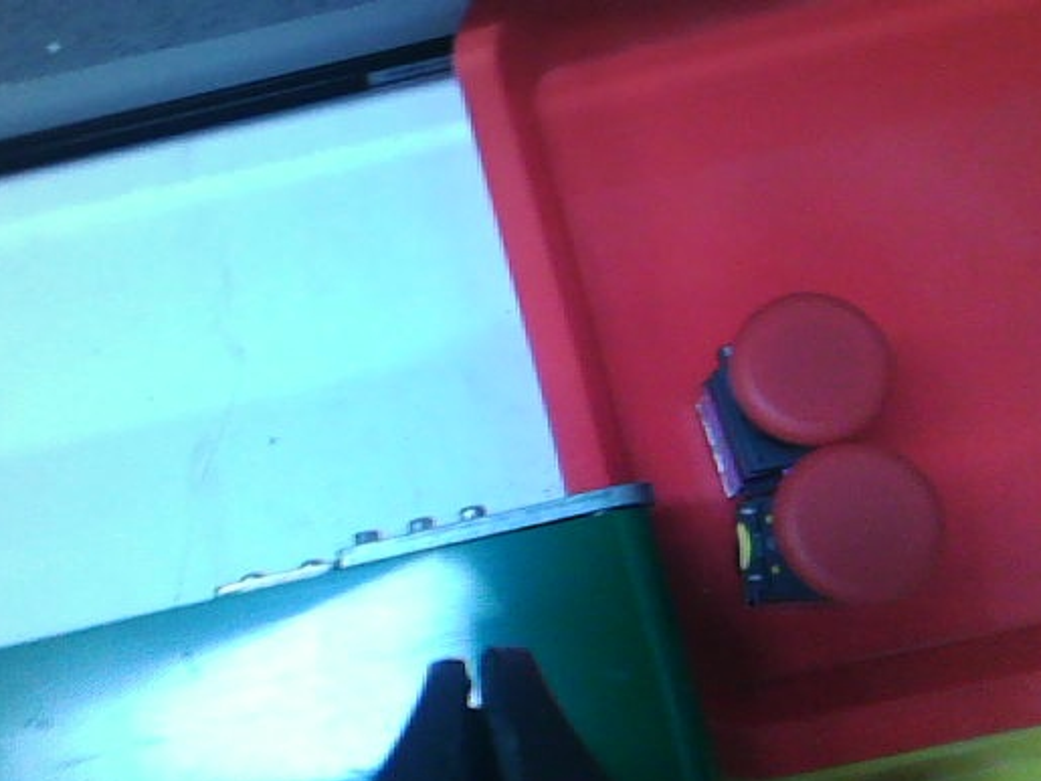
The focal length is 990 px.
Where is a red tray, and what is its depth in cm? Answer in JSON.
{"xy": [700, 162], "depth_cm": 33.5}
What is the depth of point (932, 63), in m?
0.333
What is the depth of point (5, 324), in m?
0.345
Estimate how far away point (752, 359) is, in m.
0.242
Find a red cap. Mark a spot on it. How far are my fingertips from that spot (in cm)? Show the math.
Where the fingertips would meet: at (496, 735), depth ≈ 11.7 cm
Red cap: at (811, 365), depth ≈ 24.0 cm
Forward = object depth - fingertip depth = 24.0 - 11.7 = 12.3 cm
Right of the fingertips ≈ 7.9 cm
Down from the fingertips ≈ -5.5 cm
Distance = √(forward² + right² + down²) = √(12.3² + 7.9² + (-5.5)²) = 15.6 cm
